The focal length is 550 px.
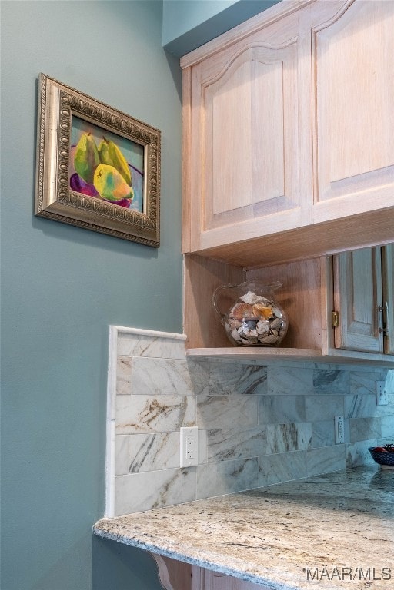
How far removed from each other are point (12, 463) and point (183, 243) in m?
0.81

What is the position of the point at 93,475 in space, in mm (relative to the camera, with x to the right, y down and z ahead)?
(-261, 458, 1392)

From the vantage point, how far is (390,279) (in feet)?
7.02

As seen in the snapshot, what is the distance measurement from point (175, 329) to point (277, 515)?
59 cm

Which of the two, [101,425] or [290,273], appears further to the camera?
[290,273]

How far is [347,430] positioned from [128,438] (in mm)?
1329

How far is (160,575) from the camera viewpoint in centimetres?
152

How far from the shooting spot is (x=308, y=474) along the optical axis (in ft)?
7.02

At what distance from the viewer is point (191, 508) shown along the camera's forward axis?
5.00 ft

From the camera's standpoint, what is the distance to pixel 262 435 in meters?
1.91

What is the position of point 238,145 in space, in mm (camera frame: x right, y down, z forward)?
(121, -438, 1613)

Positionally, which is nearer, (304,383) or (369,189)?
(369,189)

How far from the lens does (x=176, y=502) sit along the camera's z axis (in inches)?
61.8

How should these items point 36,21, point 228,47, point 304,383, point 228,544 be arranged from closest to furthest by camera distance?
point 228,544 → point 36,21 → point 228,47 → point 304,383

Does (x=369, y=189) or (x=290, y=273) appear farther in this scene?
(x=290, y=273)

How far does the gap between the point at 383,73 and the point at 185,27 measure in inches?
26.2

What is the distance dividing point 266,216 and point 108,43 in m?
0.66

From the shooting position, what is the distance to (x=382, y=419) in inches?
110

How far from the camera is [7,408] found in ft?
4.03

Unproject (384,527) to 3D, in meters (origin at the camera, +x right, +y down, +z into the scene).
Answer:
(0.46, 0.57, 1.34)

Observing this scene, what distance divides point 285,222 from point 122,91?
1.99 feet

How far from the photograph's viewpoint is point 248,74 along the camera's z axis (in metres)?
1.60

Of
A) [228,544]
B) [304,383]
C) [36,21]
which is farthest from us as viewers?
[304,383]
